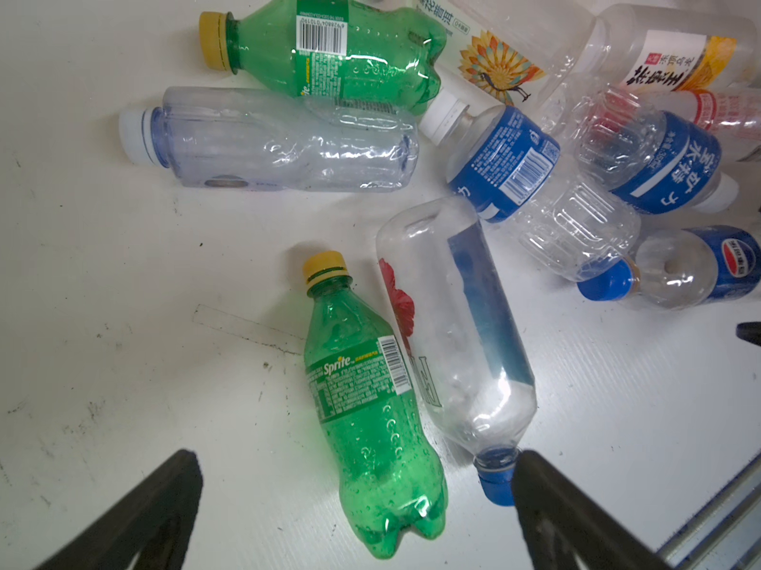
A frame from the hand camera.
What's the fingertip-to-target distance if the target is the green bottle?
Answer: ~78 mm
